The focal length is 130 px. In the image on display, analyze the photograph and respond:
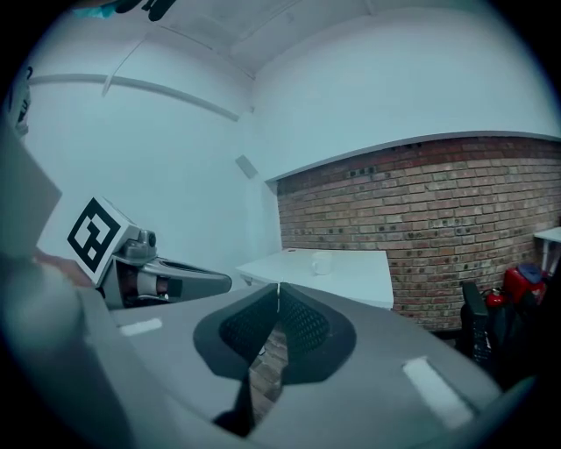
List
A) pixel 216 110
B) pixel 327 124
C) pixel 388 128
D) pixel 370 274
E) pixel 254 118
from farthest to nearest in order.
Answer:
pixel 254 118
pixel 216 110
pixel 327 124
pixel 388 128
pixel 370 274

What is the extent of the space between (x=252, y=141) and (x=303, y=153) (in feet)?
2.068

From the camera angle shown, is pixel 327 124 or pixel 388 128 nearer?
pixel 388 128

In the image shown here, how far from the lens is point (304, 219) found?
1140mm

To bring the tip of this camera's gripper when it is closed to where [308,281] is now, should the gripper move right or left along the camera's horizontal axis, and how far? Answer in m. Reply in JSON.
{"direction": "right", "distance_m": 0.124}

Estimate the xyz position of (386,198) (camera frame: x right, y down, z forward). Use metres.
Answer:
(0.700, -0.162, 0.737)

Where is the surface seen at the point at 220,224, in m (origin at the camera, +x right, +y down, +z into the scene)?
(-0.477, 0.009, 0.998)

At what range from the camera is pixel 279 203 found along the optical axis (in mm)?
1311

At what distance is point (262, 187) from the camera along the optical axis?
3.925 ft

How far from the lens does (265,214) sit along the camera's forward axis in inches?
46.87

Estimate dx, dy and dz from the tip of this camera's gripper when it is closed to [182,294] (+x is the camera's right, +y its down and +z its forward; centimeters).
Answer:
(-9.7, 2.3, 0.6)

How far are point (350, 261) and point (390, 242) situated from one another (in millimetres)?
350

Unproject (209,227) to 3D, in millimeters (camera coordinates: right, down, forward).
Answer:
(-539, 35, 929)

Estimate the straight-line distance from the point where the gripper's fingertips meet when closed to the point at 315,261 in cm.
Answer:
52.2

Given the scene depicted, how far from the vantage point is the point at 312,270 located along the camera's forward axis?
25.59 inches

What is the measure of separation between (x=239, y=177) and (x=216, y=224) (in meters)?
0.483

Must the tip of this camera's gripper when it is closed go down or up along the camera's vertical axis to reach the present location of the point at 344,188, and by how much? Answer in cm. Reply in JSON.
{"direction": "up", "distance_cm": 30.5}

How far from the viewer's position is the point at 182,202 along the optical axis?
2.611 ft

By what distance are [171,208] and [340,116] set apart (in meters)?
1.319

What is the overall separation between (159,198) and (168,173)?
188 millimetres

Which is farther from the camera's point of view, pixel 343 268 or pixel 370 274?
pixel 343 268

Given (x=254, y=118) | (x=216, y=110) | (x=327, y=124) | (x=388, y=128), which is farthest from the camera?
(x=254, y=118)

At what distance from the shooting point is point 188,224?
82.1 centimetres

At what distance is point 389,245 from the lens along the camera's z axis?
0.733 m

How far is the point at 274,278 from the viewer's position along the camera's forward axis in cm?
60.7

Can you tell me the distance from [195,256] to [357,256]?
1093mm

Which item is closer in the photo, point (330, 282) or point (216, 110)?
point (330, 282)
